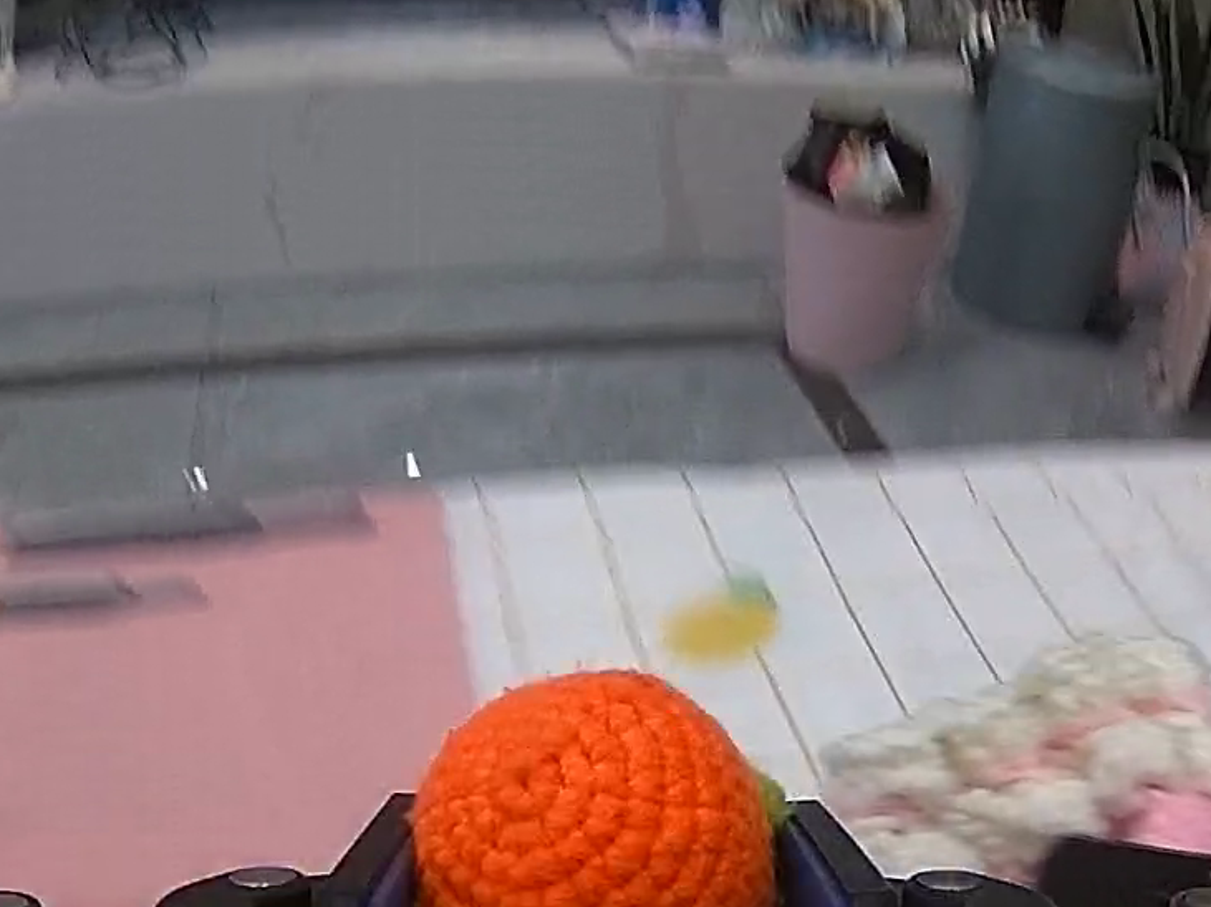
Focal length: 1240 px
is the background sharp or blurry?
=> the background is blurry, as if the camera was moving.
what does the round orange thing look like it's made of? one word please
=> yarn
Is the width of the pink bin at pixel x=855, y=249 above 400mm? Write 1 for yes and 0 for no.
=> 0
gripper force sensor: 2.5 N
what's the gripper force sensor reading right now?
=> 2.5 newtons
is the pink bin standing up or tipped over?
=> the pink bin is standing upright.
